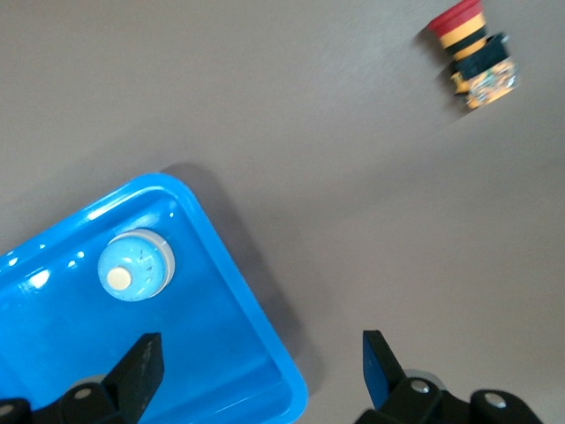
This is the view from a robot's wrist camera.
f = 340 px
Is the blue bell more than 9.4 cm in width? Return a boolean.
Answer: false
